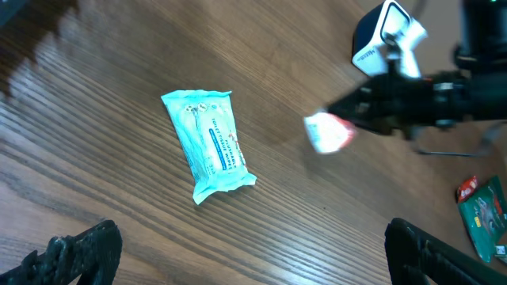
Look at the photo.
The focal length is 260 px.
- fingers to the teal wipes pack at pixel 200,108 forward along the approach axis: 8.0 inches.
- the teal wipes pack at pixel 200,108 left or right of hand: Left.
